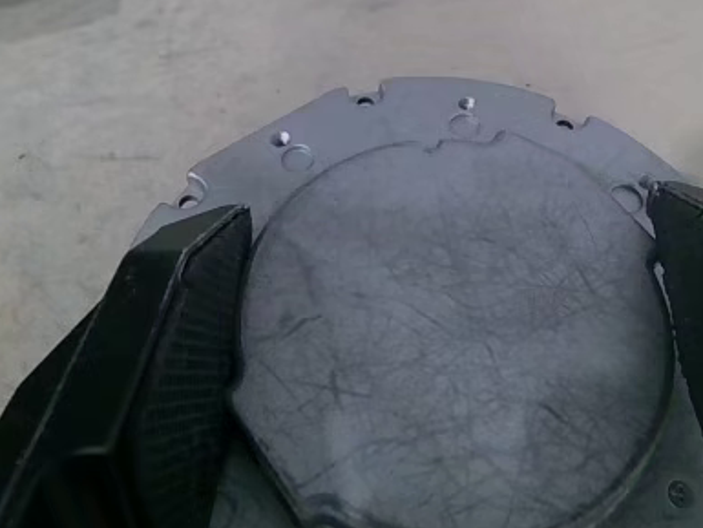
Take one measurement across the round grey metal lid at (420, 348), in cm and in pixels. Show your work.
Physical size ~ 5.4 cm
Opposite edges: (243, 348), (669, 348)
Size in the image = 669 - 243 = 426 px
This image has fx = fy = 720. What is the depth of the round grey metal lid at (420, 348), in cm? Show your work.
Distance from the camera = focal length * physical size / size in the image = 720 * 5.4 / 426 = 9.1 cm
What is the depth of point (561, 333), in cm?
9.1
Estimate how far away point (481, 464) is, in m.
0.082
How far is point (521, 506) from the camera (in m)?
0.080
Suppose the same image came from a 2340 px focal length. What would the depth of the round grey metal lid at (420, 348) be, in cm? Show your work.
Distance from the camera = focal length * physical size / size in the image = 2340 * 5.4 / 426 = 29.7 cm
